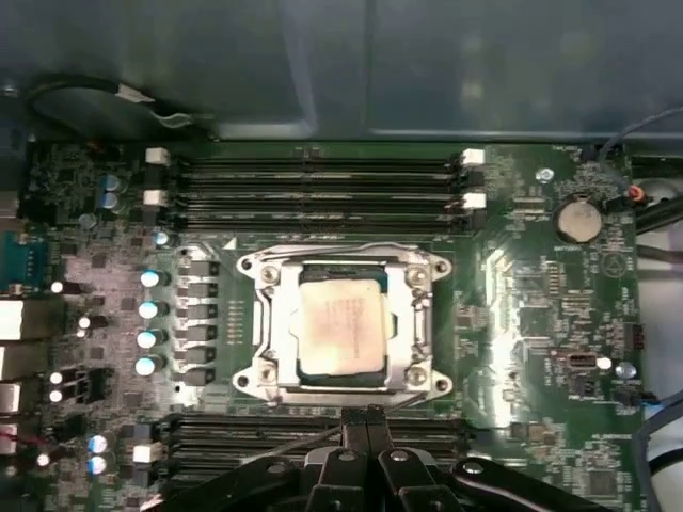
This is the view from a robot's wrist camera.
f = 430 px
Operator: Tell me the distance between the camera and the spot at pixel x=195, y=101.
Robot: approx. 18.2 centimeters
Operator: i need the depth for the spot at pixel x=165, y=146
Robot: approx. 21.4 centimeters
Operator: Of the spot at pixel x=160, y=495 and the spot at pixel x=143, y=40, which one is farther from the camera?
Robot: the spot at pixel x=160, y=495
Operator: Is it the spot at pixel x=572, y=366 or the spot at pixel x=376, y=54 that's farther from the camera?
Robot: the spot at pixel x=572, y=366
Operator: How far does the spot at pixel x=105, y=476 lie from the point of view of this shot?
Robot: approx. 19.8 centimeters
